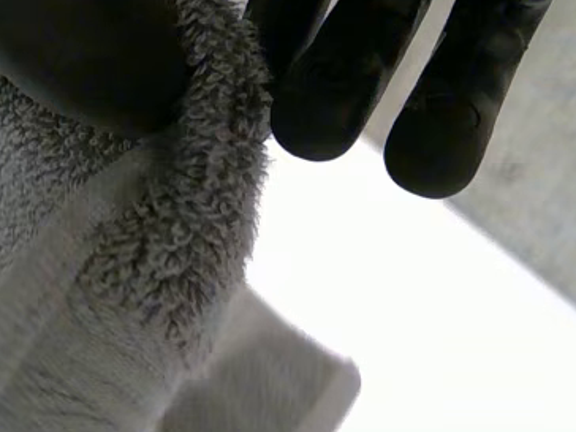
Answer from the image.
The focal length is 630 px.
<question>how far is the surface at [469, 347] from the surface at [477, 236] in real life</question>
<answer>0.196 meters</answer>
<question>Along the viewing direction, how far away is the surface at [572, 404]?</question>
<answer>0.528 meters</answer>
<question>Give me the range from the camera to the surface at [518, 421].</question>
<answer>0.479 meters</answer>
